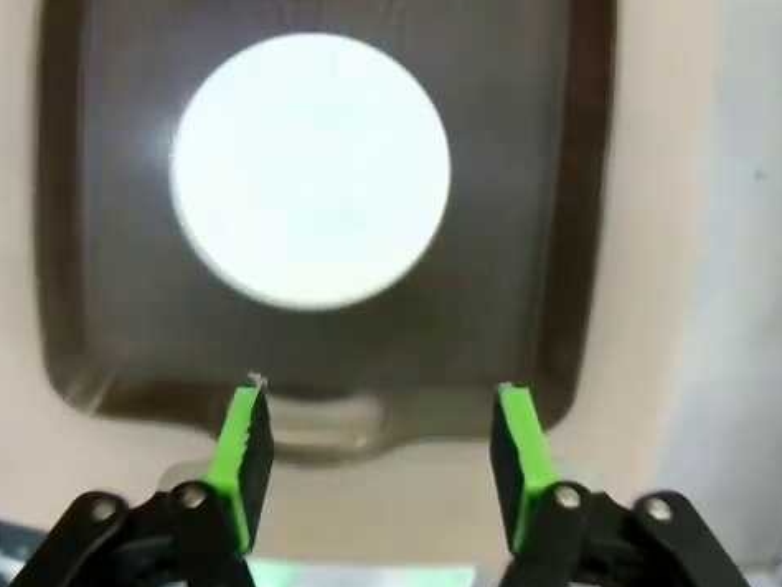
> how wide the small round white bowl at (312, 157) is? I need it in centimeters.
11.4 cm, roughly.
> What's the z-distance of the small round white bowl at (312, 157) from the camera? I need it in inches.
Depth: 9.4 in.
